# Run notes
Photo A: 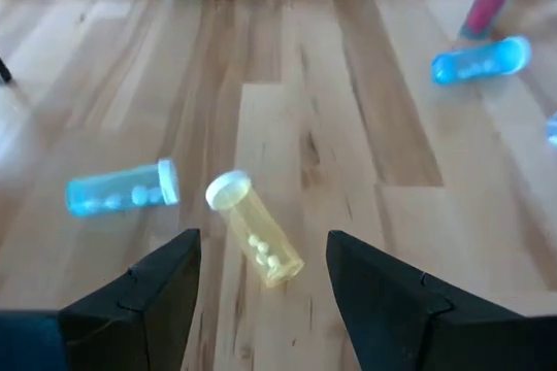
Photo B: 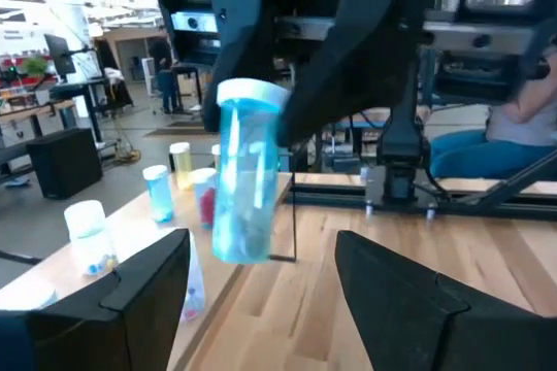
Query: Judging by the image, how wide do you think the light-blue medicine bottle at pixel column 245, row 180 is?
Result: 0.022 metres
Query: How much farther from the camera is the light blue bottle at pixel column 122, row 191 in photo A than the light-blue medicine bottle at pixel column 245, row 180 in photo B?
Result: 0.077 metres
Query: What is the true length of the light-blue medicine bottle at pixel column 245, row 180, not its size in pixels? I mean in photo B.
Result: 0.066 metres
